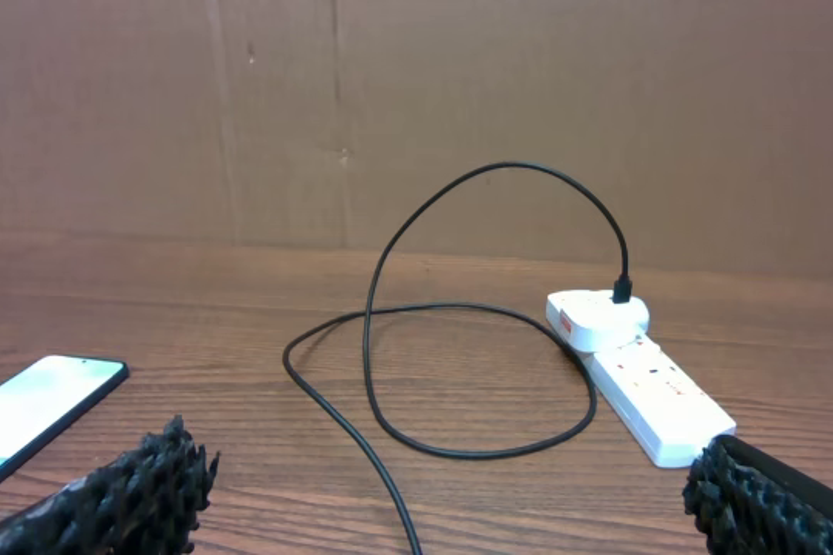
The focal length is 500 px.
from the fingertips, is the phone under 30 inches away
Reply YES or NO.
YES
